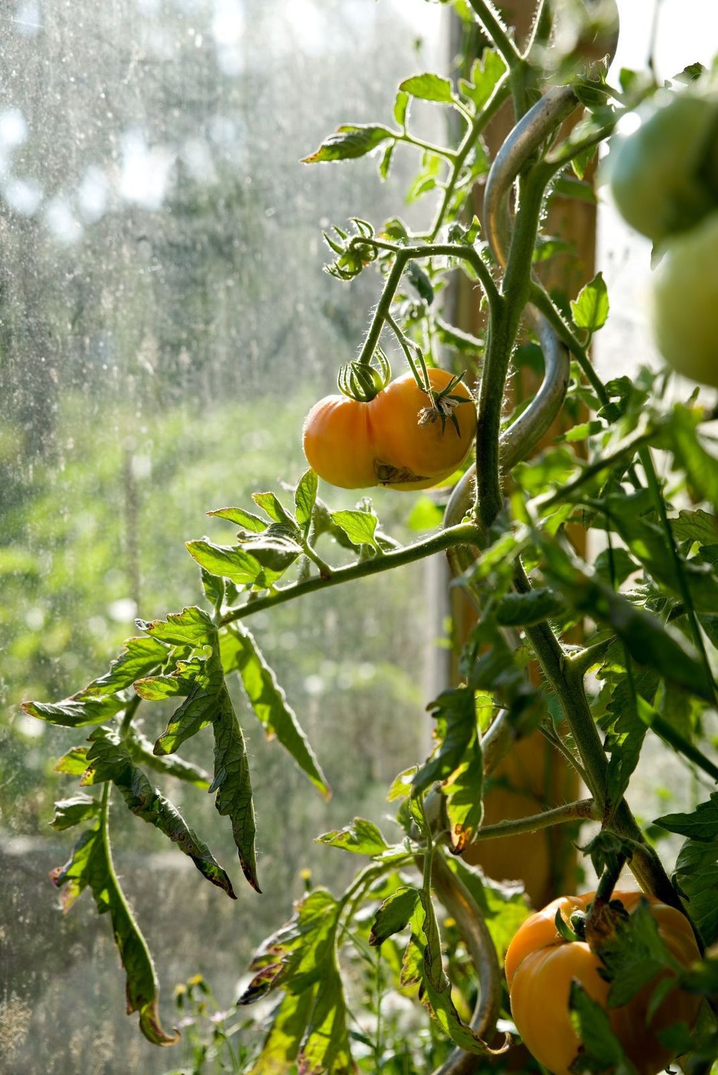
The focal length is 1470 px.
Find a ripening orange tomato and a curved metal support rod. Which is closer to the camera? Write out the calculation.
Ripening orange tomato: pixel (391, 436), depth ~ 68.7 cm
Curved metal support rod: pixel (543, 331), depth ~ 76.4 cm
Depths: 68.7 < 76.4
Closer to the camera: ripening orange tomato
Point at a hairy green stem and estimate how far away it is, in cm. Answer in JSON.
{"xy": [504, 349], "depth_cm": 64.6}
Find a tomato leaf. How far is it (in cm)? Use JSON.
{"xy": [123, 923], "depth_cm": 72.0}
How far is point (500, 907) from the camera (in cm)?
90.0
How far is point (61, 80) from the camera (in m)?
0.836
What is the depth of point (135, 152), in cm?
92.5
